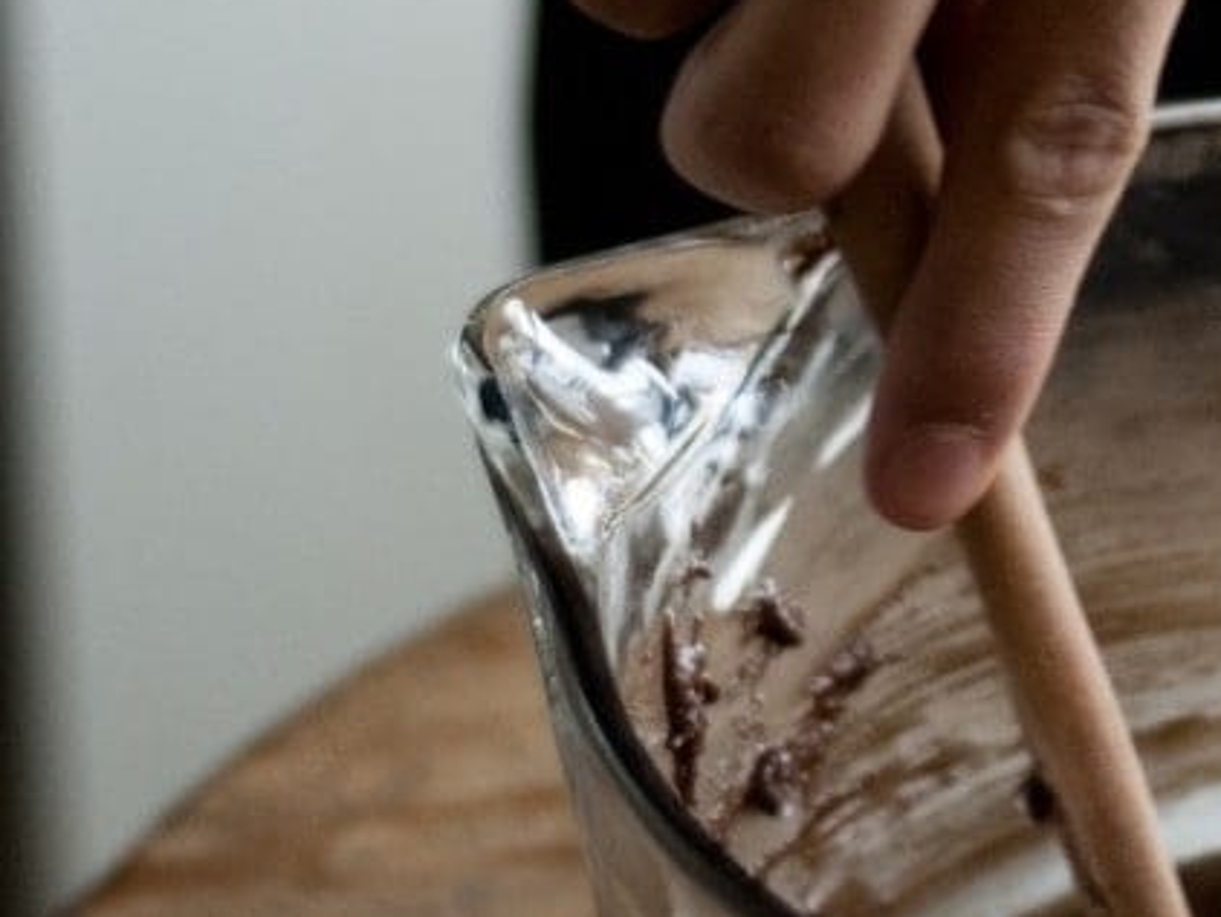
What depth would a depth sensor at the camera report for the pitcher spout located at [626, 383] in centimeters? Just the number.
69.6

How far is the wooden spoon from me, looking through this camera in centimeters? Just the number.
68.7

